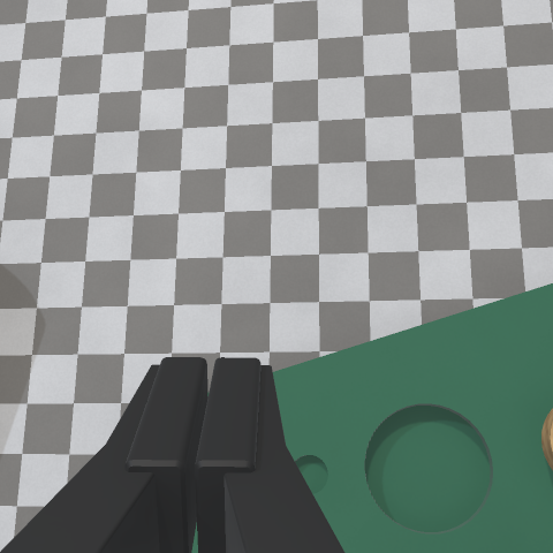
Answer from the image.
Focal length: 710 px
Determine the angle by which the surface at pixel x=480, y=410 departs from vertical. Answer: ~90 degrees.
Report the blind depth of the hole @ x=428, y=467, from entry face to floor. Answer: ~0.6 centimeters.
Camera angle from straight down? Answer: ~17 degrees.
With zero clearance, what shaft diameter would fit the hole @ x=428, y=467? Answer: ~3.7 centimeters.
